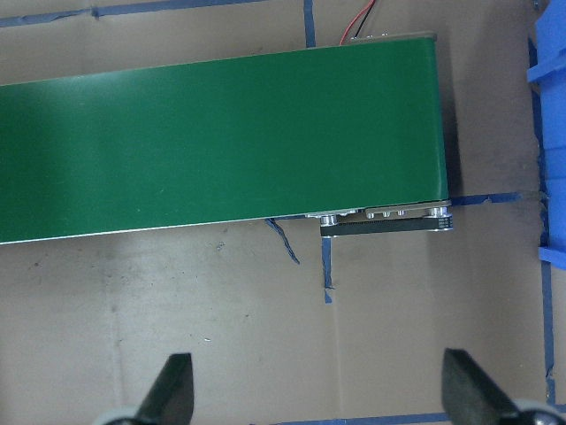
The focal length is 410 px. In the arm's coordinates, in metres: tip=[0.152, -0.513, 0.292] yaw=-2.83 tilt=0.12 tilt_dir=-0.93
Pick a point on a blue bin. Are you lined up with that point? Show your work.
Blue bin: pixel (549, 73)
Spot straight below the gripper: (307, 270)
Gap right in the image ≈ 0.236 m
Gap up in the image ≈ 0.194 m
Image right, in the arm's axes = (cos(yaw), sin(yaw)) = (cos(-2.83), sin(-2.83)) = (-0.952, -0.307)
Image up, in the arm's axes = (-sin(yaw), cos(yaw)) = (0.307, -0.952)
Move = gap right × image right + gap up × image up = 0.236 × (-0.952, -0.307) + 0.194 × (0.307, -0.952) = (-0.165, -0.257) m
Target = tip + move = (0.152, -0.513) + (-0.165, -0.257) = (-0.013, -0.770) m
Length of the move = √((-0.165)² + (-0.257)²) = 0.305 m
Lined up (within 0.02 m)? 0.305 ≥ 0.02, so no
